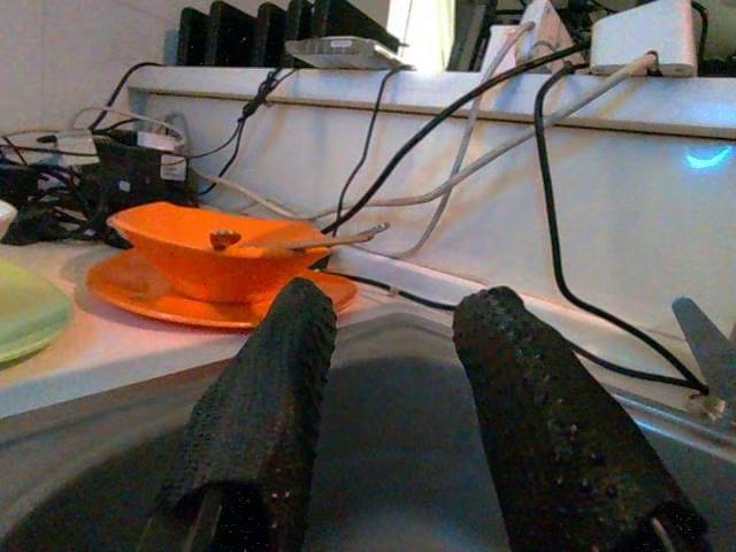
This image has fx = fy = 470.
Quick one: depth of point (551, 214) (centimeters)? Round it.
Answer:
About 35 centimeters
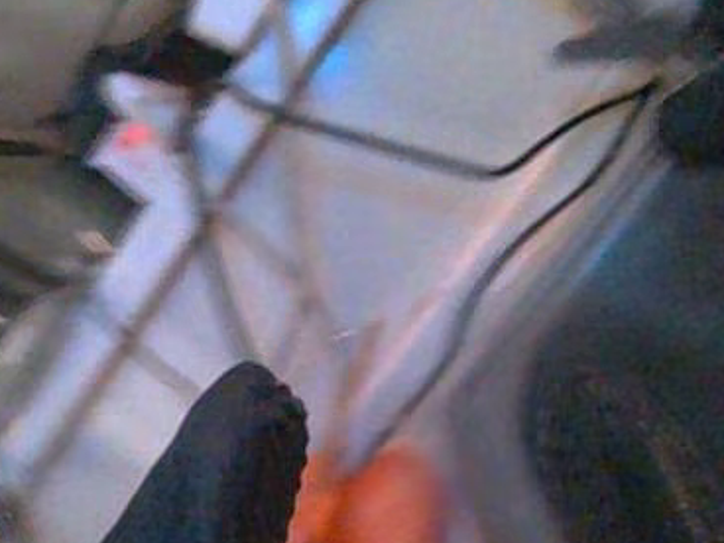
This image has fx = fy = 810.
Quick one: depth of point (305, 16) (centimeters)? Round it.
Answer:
About 53 centimeters
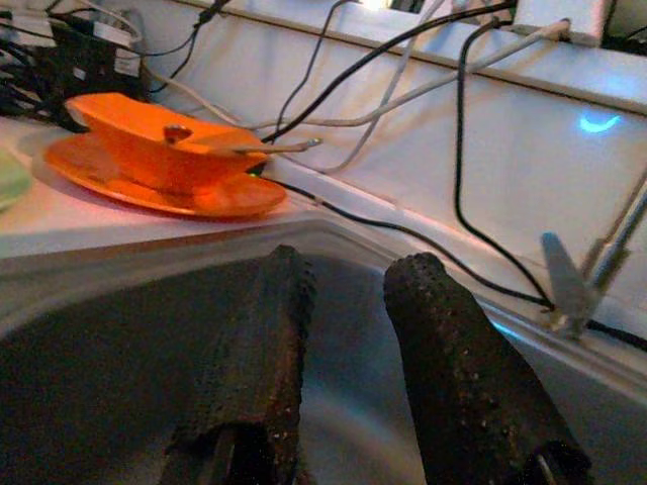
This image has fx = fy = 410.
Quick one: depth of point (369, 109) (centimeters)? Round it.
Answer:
About 47 centimeters
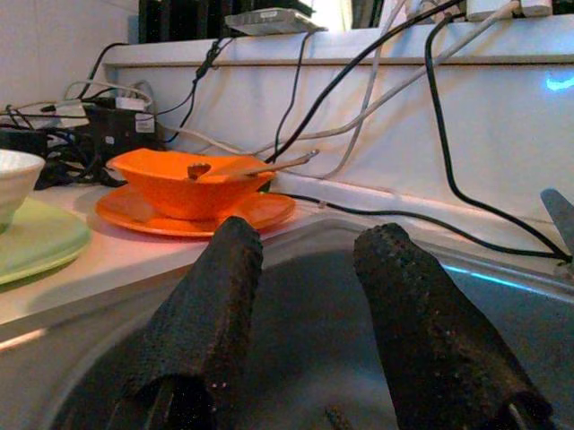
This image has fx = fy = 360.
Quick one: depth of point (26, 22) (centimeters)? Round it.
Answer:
About 67 centimeters
